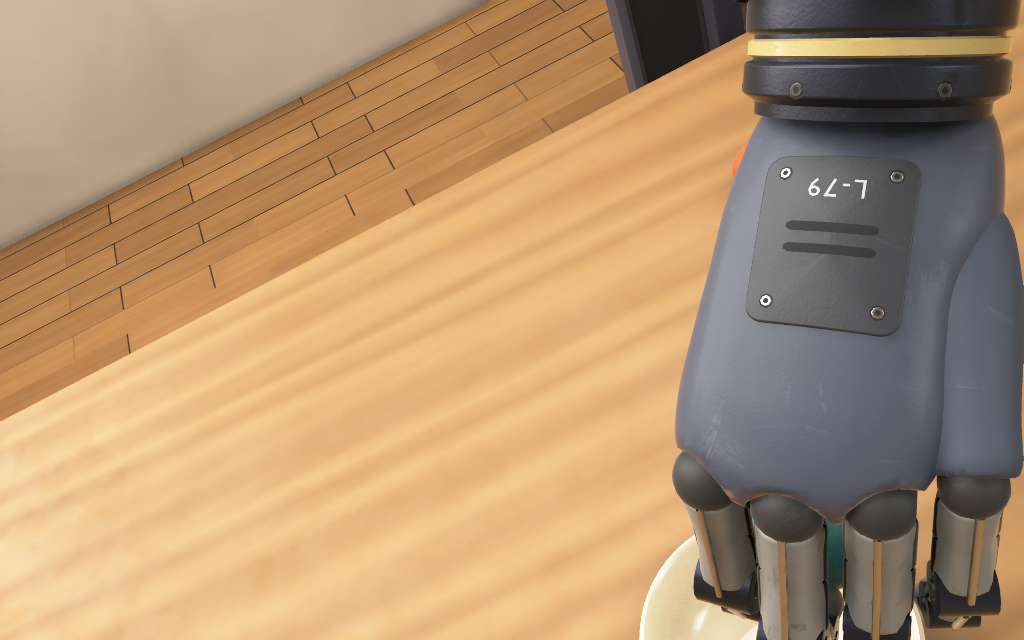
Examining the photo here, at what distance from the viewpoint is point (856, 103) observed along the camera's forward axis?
20.6 centimetres

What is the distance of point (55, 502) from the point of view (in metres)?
0.609

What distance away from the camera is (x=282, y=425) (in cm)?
59.3

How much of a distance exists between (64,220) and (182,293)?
0.532m

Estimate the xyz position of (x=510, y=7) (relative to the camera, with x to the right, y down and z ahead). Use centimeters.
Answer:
(-0.4, -75.2, 230.2)

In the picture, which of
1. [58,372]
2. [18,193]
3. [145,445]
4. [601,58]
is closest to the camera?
[145,445]

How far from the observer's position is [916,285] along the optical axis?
210 mm

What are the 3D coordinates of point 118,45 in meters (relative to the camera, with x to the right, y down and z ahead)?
(-0.860, -0.600, 2.091)

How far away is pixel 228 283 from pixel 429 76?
678 millimetres

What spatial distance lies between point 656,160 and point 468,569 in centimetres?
30.5

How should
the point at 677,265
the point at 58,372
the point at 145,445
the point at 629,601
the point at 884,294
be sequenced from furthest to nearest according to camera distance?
the point at 58,372 > the point at 145,445 > the point at 677,265 > the point at 629,601 > the point at 884,294

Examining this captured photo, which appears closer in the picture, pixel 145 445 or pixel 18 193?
pixel 145 445

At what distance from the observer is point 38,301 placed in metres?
2.115

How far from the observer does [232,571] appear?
53.5cm

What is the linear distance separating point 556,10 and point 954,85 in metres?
2.141

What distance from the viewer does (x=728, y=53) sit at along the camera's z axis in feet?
2.275

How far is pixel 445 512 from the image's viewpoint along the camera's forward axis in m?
0.518

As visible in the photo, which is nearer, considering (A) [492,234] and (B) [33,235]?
(A) [492,234]

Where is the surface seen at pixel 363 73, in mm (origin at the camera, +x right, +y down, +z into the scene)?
(-359, -596, 2311)

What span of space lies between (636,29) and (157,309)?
49.82 inches

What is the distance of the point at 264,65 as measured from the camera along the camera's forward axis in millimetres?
2244

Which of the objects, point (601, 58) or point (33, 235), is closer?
point (601, 58)

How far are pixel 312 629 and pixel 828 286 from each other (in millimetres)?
372
